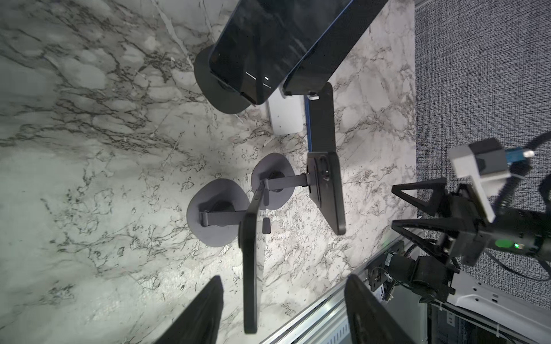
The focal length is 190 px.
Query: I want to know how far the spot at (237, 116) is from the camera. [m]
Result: About 0.275 m from the camera.
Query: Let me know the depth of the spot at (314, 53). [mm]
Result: Looks like 221 mm.
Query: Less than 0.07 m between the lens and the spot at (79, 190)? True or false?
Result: false
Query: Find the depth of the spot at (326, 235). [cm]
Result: The spot at (326, 235) sits about 40.0 cm away.
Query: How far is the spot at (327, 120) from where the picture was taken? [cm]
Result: Depth: 37.5 cm.
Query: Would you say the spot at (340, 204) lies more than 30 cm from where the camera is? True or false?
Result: false
